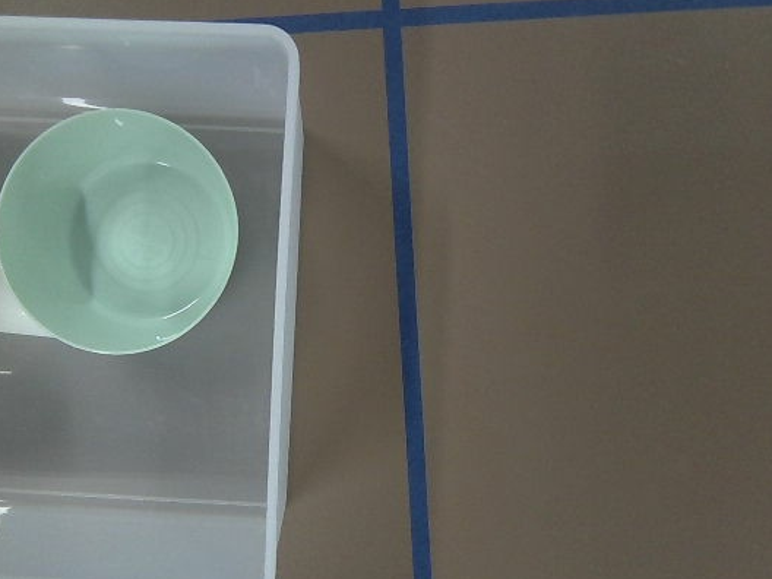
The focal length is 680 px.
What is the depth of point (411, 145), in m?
0.37
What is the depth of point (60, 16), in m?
0.37
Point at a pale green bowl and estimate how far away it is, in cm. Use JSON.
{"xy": [117, 222], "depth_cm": 37.2}
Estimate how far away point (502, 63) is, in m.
0.37
